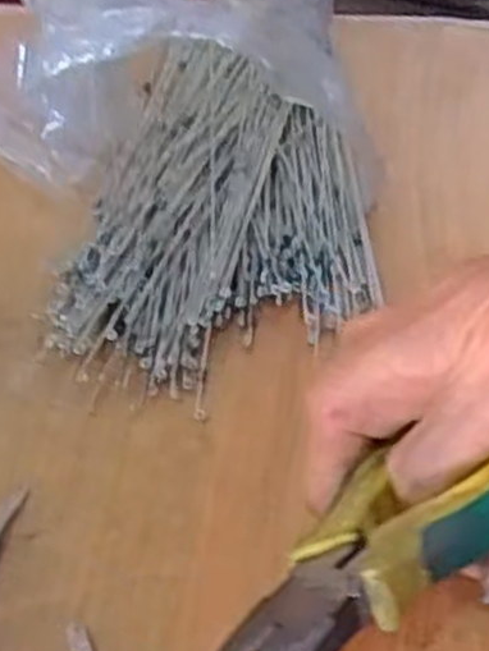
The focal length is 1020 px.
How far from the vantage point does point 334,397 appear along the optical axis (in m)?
0.254

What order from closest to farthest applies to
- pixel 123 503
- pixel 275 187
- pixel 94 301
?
pixel 123 503 → pixel 94 301 → pixel 275 187

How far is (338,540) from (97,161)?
0.186 meters

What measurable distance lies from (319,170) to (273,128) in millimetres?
27

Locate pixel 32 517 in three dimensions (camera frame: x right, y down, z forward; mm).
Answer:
(-62, 56, 295)

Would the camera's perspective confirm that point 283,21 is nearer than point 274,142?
Yes

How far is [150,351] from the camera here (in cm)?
32.5

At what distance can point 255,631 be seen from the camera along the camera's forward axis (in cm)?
21.8

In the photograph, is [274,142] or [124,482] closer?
[124,482]

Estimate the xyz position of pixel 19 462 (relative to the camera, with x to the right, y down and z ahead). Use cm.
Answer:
(-6.9, 4.2, 31.0)

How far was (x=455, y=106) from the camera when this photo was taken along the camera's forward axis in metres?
0.419

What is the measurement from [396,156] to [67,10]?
0.131 meters

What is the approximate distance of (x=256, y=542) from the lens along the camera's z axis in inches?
11.15

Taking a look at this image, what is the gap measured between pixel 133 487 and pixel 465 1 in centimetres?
149.8

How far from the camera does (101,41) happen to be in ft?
1.121

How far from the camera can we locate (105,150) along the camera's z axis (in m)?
0.372

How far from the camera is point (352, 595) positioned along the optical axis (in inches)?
8.65

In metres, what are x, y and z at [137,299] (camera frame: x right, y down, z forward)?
(-0.035, -0.008, 0.337)

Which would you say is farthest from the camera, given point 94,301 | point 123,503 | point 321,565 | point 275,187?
point 275,187

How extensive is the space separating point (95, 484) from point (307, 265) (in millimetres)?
105

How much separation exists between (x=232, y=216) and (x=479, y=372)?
0.150m

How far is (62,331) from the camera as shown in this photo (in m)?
0.327

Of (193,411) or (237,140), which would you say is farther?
(237,140)
